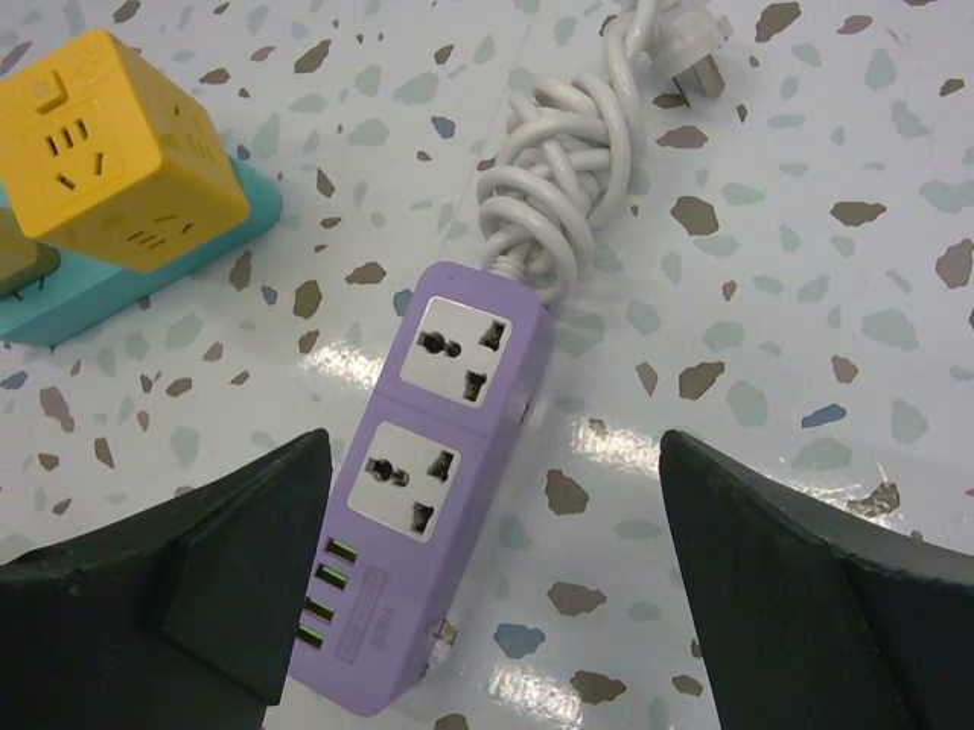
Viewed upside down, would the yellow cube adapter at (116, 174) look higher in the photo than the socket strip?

No

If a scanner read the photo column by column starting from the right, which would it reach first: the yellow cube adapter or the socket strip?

The socket strip

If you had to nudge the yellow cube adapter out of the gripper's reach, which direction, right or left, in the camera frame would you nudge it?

Left

